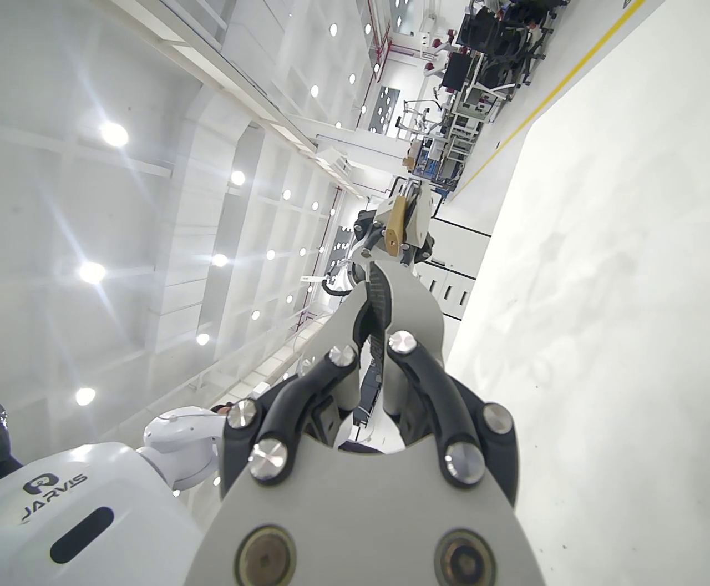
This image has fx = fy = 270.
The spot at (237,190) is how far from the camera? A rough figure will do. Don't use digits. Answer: Thirteen feet.
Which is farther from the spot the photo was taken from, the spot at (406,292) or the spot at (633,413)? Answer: The spot at (633,413).
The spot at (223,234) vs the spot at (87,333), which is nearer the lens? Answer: The spot at (87,333).
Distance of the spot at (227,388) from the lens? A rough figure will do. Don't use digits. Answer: Sixteen feet.
